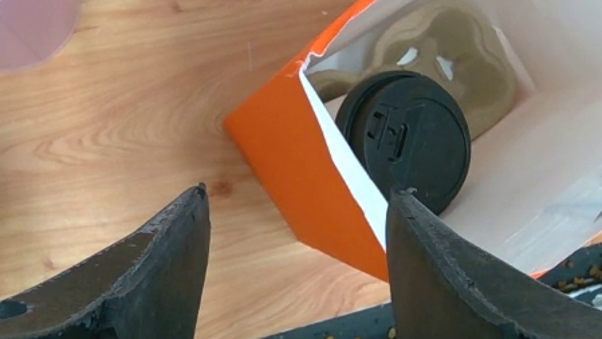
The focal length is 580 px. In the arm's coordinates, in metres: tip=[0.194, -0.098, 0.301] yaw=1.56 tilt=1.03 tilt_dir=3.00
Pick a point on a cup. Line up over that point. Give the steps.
Cup: pixel (14, 30)
Spot straight below the gripper: (215, 204)
Error right in the picture ≈ -0.124 m
Error up in the picture ≈ 0.097 m
Picture right, in the arm's axes = (cos(yaw), sin(yaw)) = (cos(1.56), sin(1.56)) = (0.011, 1.000)
Picture up, in the arm's axes = (-sin(yaw), cos(yaw)) = (-1.000, 0.011)
Move = error right × picture right + error up × picture up = -0.124 × (0.011, 1.000) + 0.097 × (-1.000, 0.011) = (-0.098, -0.123) m
Target = tip + move = (0.194, -0.098) + (-0.098, -0.123) = (0.096, -0.221) m
Length of the move = √((-0.098)² + (-0.123)²) = 0.157 m
Lined up before moving (within 0.02 m)? 0.157 ≥ 0.02, so no
